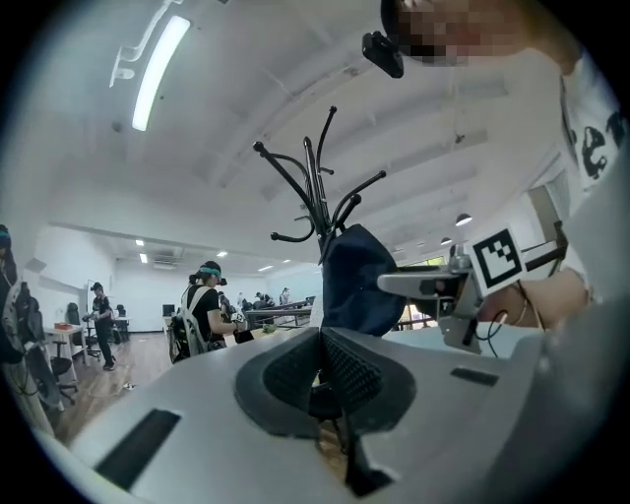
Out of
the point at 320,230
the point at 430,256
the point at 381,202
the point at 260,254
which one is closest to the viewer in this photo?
the point at 320,230

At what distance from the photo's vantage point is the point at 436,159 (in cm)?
260.3

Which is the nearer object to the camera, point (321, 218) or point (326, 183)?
point (321, 218)

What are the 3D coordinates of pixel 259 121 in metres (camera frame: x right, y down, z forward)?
(-0.784, -1.800, 1.581)

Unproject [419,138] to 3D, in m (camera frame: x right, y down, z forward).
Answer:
(2.037, -2.244, 2.141)

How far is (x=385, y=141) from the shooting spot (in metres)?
2.293

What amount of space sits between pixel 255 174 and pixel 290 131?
113.7cm

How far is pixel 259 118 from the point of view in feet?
5.044

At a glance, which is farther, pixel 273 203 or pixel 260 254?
pixel 273 203

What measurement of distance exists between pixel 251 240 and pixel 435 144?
444.0 cm

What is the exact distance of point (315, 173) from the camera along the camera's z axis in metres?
0.412

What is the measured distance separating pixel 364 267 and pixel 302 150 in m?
2.789

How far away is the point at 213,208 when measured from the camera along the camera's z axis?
2394 millimetres

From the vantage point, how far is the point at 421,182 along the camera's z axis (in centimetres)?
341.0

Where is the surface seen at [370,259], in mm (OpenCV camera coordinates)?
(96, 13, 254)

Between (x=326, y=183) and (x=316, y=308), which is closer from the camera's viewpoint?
(x=316, y=308)

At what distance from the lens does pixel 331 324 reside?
9.67 inches

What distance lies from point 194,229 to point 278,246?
6.094ft

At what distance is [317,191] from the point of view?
39.8cm

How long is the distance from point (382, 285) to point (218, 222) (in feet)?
9.791

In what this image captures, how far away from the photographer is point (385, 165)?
9.681ft

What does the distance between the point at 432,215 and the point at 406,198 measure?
1.839 m

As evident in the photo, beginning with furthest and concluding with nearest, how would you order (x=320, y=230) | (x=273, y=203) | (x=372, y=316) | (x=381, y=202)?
1. (x=381, y=202)
2. (x=273, y=203)
3. (x=320, y=230)
4. (x=372, y=316)
